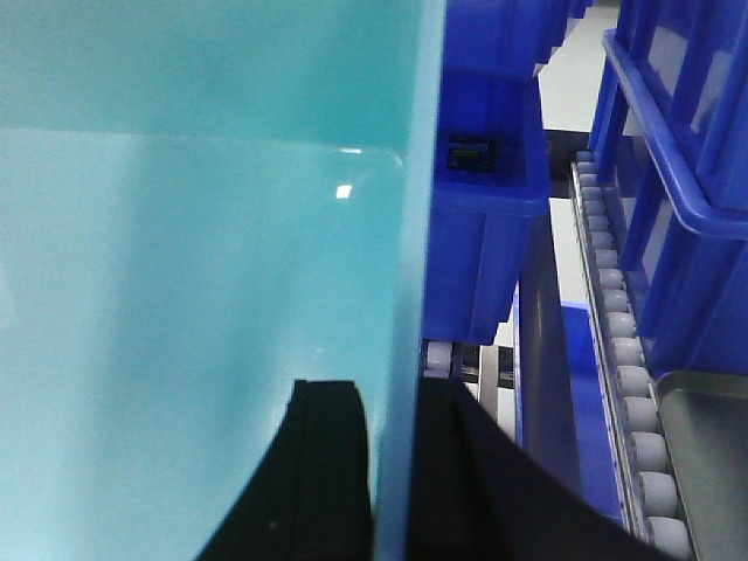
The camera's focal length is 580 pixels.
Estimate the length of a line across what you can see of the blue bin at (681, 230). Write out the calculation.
Physical size ≈ 28.9 cm
Opposite edges: (644, 81), (716, 370)
Apparent size = sqrt((716 - 644)^2 + (370 - 81)^2) = 298 px
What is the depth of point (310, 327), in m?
0.209
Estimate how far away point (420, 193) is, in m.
0.112
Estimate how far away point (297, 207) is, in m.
0.223
